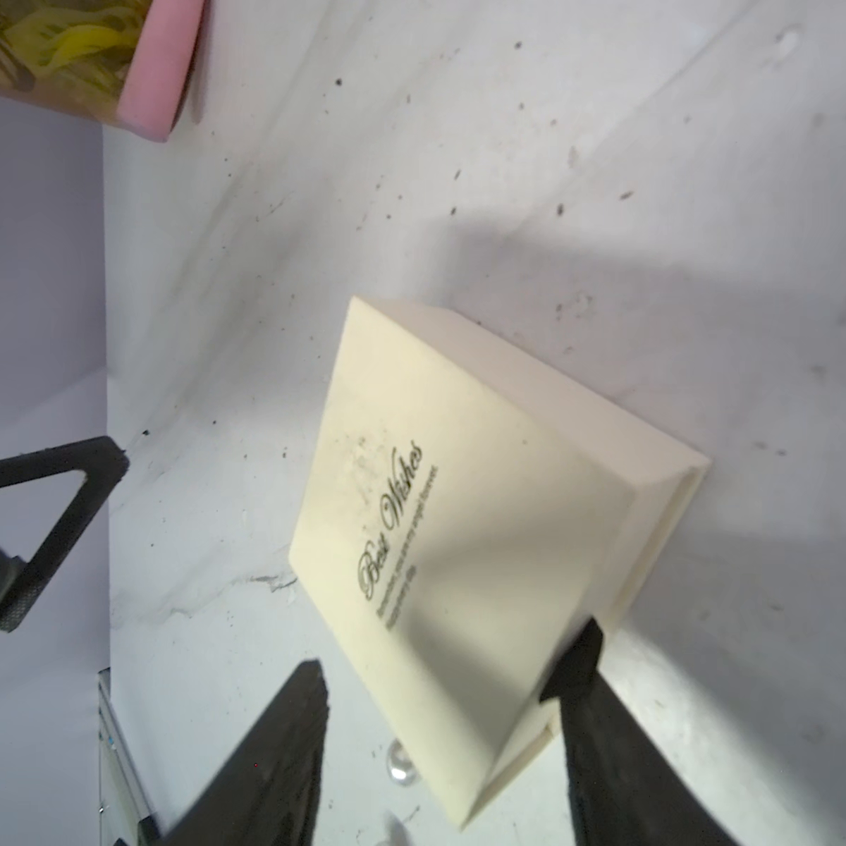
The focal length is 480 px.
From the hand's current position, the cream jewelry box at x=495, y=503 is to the right.
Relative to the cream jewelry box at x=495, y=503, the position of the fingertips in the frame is lower.
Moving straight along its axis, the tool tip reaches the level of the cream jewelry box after 0.010 meters.
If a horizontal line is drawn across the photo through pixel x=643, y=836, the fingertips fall above it.
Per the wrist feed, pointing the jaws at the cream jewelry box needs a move up.
